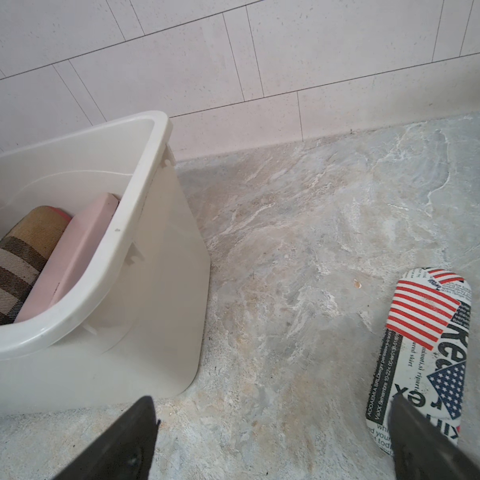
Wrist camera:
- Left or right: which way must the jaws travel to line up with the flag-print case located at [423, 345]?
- right
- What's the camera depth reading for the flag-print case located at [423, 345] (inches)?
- about 8.4 inches
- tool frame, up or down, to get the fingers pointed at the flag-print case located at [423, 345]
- down
